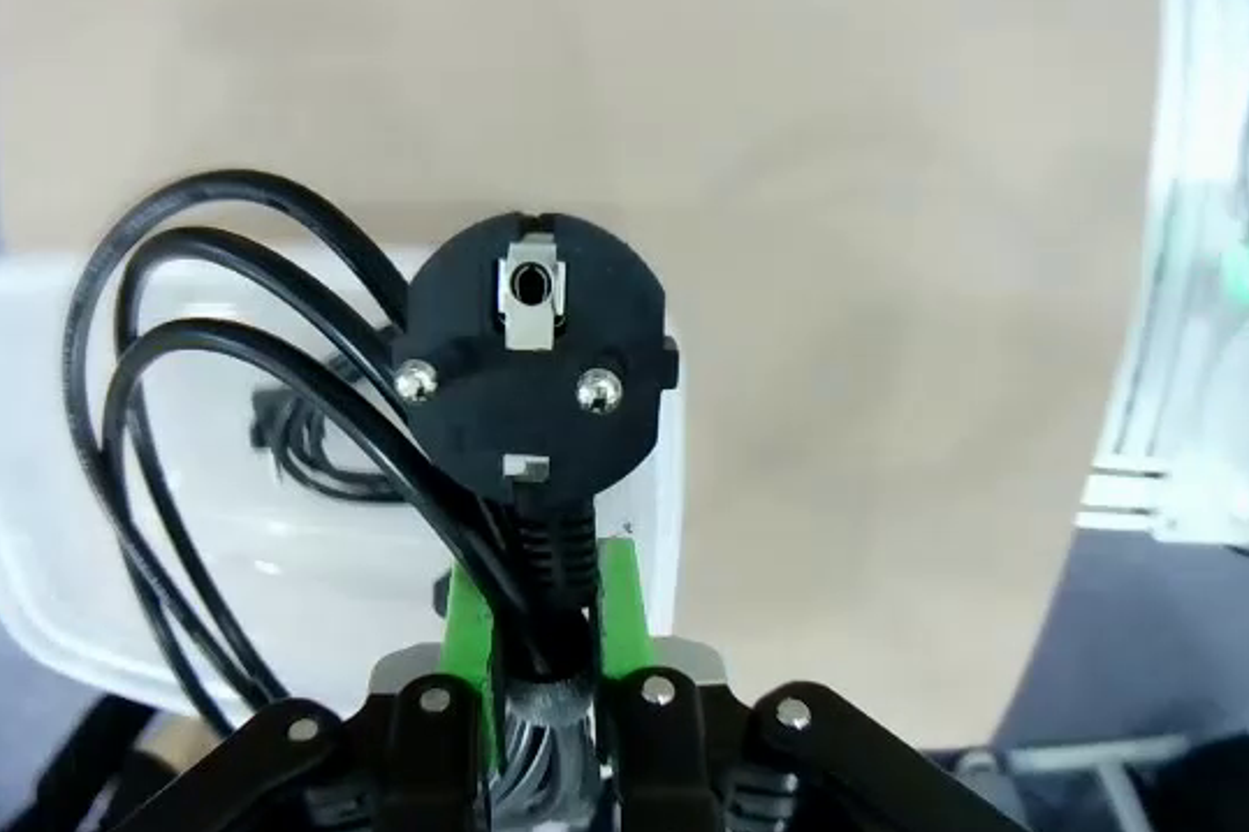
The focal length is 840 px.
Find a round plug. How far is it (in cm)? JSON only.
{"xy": [536, 351], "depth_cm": 10.6}
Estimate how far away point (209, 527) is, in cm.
44.1
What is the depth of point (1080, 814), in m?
1.46
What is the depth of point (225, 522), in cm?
43.9
